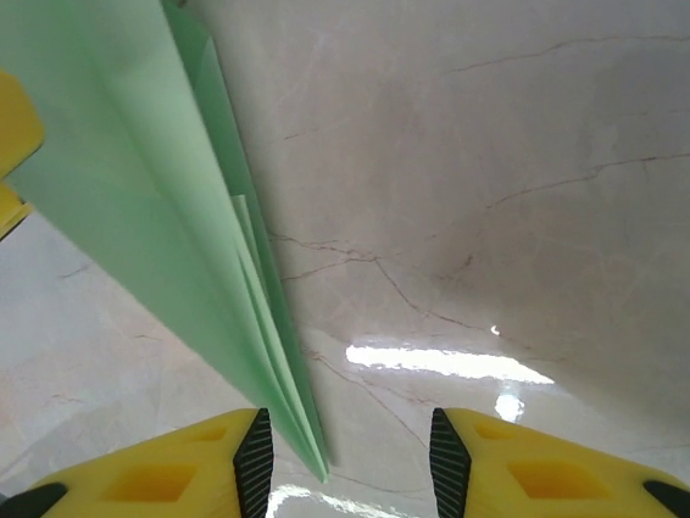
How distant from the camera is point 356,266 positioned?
0.124 m

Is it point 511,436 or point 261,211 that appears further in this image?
point 261,211

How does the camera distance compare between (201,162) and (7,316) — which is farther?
(7,316)

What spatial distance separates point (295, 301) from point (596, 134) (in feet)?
0.284

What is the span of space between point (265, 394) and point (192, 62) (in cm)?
9.9

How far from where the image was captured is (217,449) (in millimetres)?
72

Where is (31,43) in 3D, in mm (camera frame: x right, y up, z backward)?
(-88, 61, -132)

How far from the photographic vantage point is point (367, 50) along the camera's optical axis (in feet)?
0.349

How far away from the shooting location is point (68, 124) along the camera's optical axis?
13.6 centimetres

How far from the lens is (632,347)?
0.309ft

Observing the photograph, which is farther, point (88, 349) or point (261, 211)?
point (88, 349)

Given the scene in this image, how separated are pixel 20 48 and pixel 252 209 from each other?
3.11 inches

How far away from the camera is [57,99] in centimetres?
13.5

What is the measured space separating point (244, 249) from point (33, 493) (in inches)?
3.15

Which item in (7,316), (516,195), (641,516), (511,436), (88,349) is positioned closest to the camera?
(641,516)

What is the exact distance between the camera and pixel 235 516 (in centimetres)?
7.0

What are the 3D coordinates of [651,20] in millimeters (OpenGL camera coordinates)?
(51, 40, -79)

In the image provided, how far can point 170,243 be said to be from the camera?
0.150 meters

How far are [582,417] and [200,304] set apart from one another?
0.110 m

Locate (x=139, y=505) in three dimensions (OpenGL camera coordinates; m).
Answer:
(-0.025, -0.030, -0.059)

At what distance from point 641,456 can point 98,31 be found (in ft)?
0.564

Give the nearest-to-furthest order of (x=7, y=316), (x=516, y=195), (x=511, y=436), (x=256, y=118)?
(x=511, y=436), (x=516, y=195), (x=256, y=118), (x=7, y=316)

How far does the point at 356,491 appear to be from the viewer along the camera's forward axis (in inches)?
5.75
